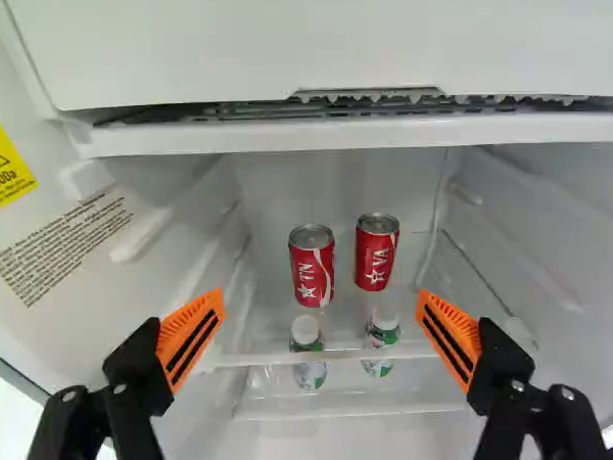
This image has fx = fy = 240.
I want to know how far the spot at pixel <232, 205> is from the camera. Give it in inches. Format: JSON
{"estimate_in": 16.4}
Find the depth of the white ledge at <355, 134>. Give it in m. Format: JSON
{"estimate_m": 0.148}
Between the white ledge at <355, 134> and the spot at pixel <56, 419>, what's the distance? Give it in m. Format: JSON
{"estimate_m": 0.186}
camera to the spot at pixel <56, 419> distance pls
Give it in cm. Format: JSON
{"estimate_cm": 8.9}
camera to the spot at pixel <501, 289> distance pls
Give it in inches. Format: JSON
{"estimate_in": 12.4}
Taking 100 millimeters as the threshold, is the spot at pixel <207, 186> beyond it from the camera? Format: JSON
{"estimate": true}
